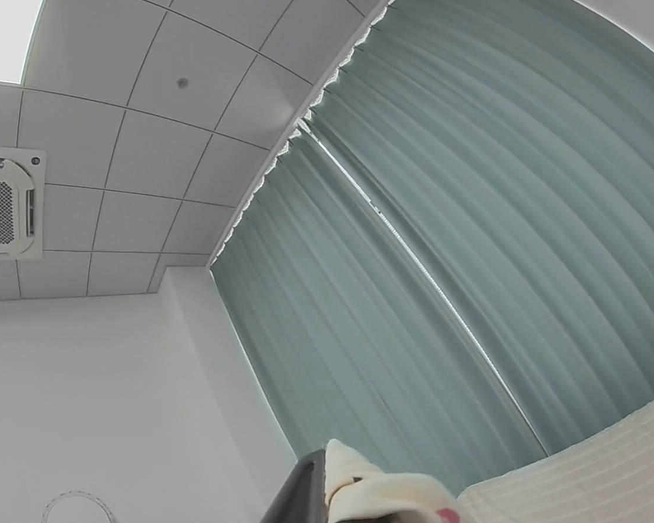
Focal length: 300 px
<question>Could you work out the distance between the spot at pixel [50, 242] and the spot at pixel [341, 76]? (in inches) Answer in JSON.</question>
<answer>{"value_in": 95.3}</answer>
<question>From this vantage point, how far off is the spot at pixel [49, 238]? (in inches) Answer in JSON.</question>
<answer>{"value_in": 68.1}</answer>
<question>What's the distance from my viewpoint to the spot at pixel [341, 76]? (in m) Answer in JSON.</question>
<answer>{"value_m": 2.007}</answer>
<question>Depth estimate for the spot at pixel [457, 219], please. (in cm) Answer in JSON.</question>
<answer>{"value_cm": 147.1}</answer>
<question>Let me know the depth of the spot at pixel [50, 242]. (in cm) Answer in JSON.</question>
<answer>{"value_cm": 175.3}</answer>
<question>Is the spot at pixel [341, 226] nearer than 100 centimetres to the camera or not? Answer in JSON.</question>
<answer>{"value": false}</answer>
